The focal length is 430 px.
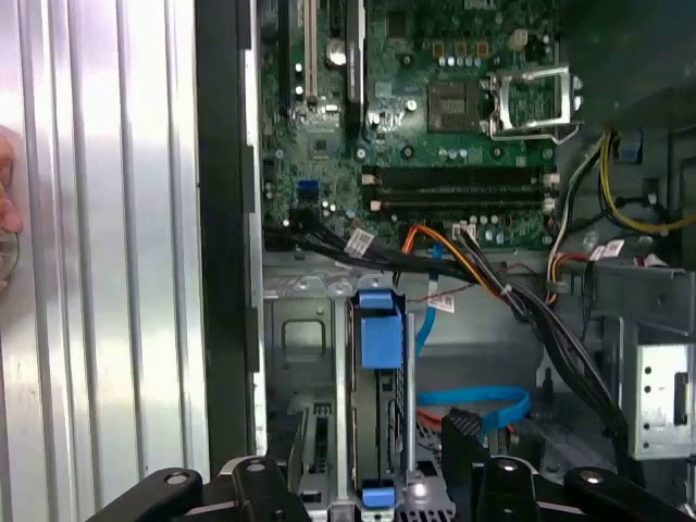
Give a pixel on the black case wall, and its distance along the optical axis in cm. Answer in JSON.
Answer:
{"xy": [222, 272], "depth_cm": 20.5}

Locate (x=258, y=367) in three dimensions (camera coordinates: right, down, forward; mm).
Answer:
(-42, 49, 210)

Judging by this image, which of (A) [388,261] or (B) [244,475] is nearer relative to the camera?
(B) [244,475]

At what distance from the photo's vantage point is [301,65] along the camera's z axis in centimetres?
35.5

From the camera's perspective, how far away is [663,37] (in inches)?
10.03

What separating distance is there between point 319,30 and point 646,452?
14.76 inches

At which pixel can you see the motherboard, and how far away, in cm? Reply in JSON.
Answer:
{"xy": [435, 108], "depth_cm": 35.0}

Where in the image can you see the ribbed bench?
(109, 272)

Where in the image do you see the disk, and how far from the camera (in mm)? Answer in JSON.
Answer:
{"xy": [375, 338], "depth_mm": 221}

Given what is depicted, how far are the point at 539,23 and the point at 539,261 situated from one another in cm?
19.9

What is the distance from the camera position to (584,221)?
1.197ft

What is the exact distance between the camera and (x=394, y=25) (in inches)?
13.75

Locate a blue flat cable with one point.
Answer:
(483,394)

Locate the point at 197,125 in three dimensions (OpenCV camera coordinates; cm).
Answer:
(-7.2, -6.8, 20.9)

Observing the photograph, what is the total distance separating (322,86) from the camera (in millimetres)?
350

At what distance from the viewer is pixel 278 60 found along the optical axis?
35.9 centimetres

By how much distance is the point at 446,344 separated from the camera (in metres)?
0.36

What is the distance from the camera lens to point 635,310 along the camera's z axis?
0.25 meters

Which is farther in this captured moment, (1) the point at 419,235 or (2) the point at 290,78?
(2) the point at 290,78

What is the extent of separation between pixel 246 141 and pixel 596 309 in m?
0.25

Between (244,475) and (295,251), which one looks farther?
(295,251)

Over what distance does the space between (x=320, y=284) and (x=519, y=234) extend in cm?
21.5
